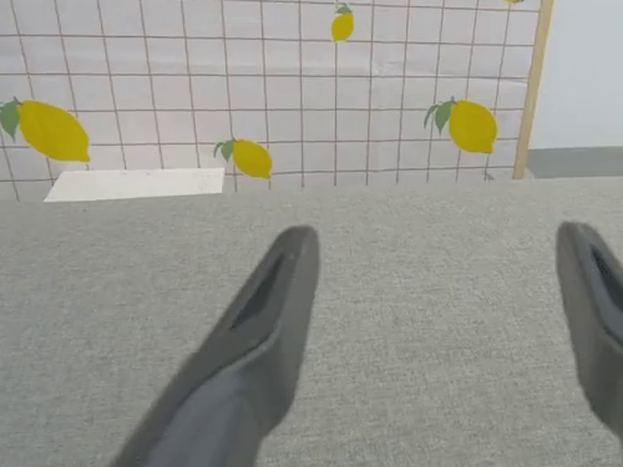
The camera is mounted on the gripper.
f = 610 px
Query: Does point (386, 272) or point (64, 358) sit farther from the camera?
Result: Point (386, 272).
Query: Which is at less depth: point (440, 345) or point (575, 128)?
Result: Point (440, 345).
Query: what depth is point (84, 407) at
Use m.
Result: 0.242 m.
